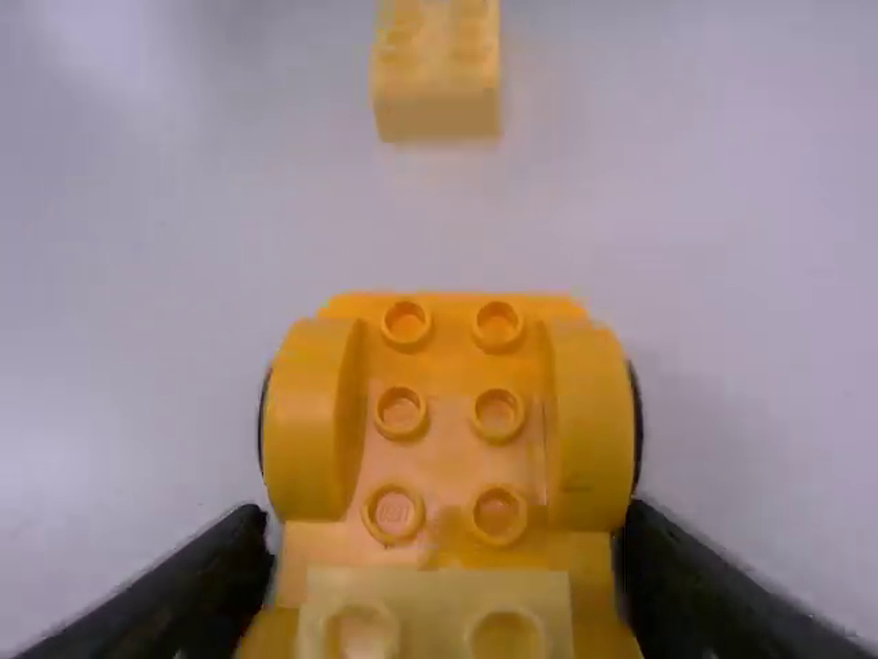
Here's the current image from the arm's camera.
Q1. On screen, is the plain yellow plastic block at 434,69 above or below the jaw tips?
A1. The plain yellow plastic block at 434,69 appears above the jaw tips in the image.

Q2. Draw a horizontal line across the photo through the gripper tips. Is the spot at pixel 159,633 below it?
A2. Yes.

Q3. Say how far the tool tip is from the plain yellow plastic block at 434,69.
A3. It's 4.1 in.

